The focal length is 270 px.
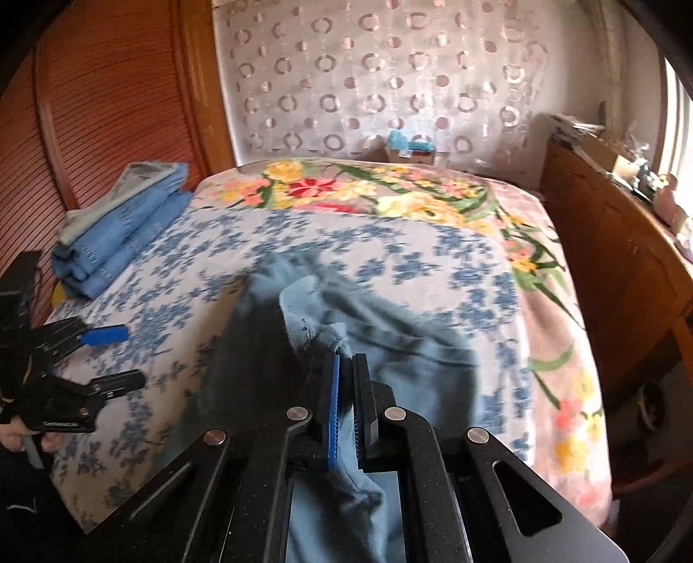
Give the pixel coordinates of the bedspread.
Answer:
(412,243)

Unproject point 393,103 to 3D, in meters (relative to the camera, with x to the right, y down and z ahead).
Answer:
(0.327, -1.274, 1.406)

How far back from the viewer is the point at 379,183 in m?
0.99

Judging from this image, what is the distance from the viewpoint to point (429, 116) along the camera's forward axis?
140.9 centimetres

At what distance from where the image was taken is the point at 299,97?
1.47m

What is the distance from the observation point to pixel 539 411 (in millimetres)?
377

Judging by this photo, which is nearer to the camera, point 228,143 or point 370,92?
point 370,92

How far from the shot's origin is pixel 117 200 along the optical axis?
0.844 ft

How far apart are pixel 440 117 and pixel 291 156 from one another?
111.3cm

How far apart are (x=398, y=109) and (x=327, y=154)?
610 millimetres

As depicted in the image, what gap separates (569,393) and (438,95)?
5.712 ft

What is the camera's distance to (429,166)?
113.4cm

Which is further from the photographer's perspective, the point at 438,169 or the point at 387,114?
the point at 387,114

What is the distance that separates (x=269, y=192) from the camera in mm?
938

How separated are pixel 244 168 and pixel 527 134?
1754mm

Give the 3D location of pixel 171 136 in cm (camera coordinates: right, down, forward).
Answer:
(-68.6, -66.0, 78.7)

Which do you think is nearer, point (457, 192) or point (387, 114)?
point (457, 192)

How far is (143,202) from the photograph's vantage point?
0.29m

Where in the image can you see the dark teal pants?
[390,360]
